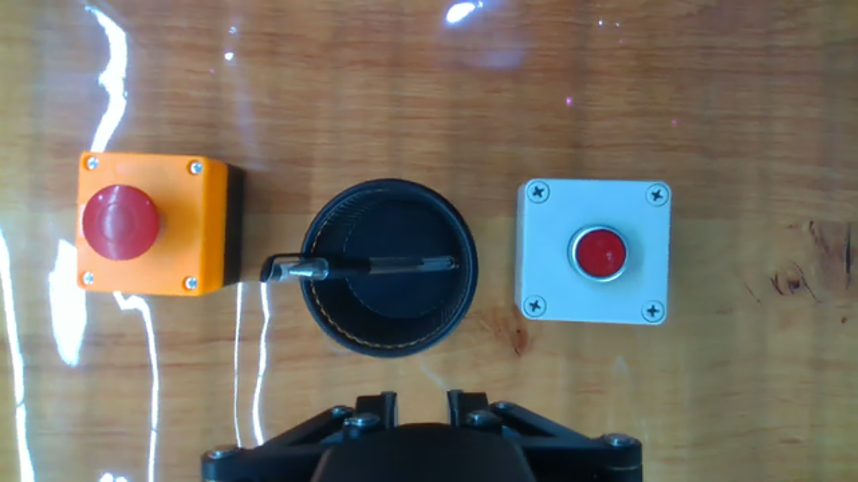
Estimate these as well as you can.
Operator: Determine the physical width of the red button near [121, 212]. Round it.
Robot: approx. 4 cm
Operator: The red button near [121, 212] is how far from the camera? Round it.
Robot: approx. 31 cm
